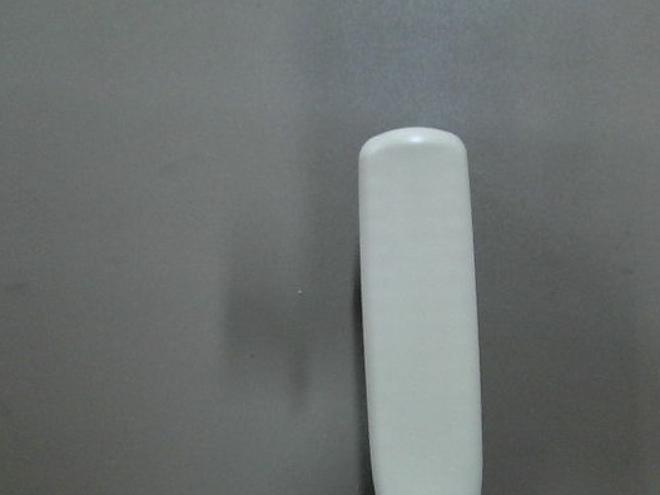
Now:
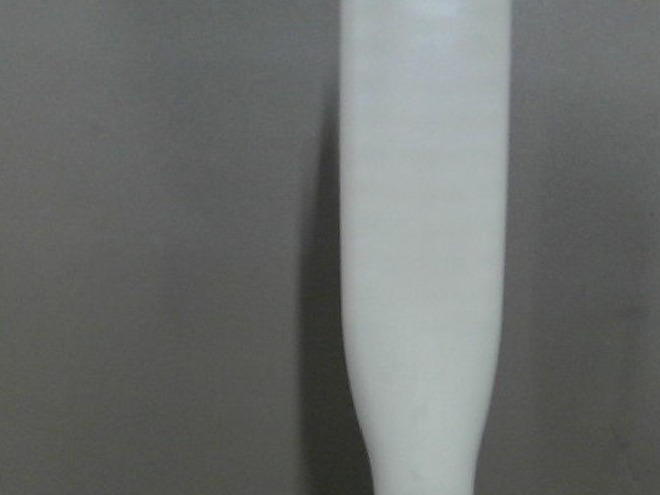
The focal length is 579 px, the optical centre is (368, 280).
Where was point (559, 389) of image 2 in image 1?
out of view
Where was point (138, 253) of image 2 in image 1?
out of view
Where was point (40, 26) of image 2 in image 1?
out of view
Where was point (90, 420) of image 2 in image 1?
out of view
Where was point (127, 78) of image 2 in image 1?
out of view
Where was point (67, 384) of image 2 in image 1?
out of view
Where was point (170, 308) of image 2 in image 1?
out of view
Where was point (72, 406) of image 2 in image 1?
out of view
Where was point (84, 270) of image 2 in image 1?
out of view
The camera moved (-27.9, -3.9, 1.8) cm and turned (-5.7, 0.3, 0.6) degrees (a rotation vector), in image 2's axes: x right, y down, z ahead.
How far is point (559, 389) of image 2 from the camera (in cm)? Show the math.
In image 1: out of view, so can't triangulate
Estimated depth ≈ 24.8 cm
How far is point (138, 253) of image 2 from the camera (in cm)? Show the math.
In image 1: out of view, so can't triangulate
Estimated depth ≈ 25.3 cm
